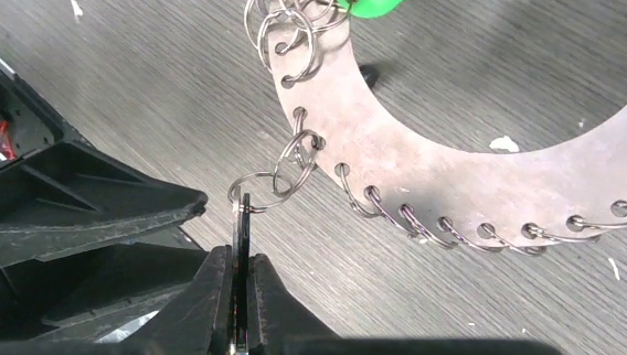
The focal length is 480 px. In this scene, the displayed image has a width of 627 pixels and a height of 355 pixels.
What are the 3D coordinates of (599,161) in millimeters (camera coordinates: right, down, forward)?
(68, -4, 125)

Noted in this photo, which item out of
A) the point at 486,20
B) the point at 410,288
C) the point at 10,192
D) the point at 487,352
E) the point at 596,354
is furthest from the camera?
the point at 410,288

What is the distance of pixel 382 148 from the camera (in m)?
0.146

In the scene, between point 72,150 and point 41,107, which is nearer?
point 72,150

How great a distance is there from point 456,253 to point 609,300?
6.2 centimetres

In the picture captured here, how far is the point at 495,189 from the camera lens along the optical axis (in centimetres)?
13.6

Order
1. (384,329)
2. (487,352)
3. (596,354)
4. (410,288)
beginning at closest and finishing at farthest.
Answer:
(487,352)
(596,354)
(410,288)
(384,329)

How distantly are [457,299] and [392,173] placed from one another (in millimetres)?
130

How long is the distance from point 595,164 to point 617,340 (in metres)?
0.129

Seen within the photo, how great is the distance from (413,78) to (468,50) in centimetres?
2.5

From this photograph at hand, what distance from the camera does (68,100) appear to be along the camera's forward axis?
358mm

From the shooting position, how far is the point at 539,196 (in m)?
0.132

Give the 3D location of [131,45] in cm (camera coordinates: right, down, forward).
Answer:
(-11.6, -8.5, 29.7)

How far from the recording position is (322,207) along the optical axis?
0.882 ft

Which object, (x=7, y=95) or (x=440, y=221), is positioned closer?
(x=440, y=221)

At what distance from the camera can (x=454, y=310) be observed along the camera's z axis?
0.822ft

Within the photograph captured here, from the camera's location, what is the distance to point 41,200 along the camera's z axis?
0.177 meters

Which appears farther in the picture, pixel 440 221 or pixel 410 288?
pixel 410 288

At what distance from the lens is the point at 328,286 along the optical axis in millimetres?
290

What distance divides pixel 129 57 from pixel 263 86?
107 millimetres

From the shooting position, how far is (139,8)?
0.922 ft

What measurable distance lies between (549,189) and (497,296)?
12.0cm

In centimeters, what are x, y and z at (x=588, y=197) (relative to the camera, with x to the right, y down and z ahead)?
(6.7, 0.5, 12.6)
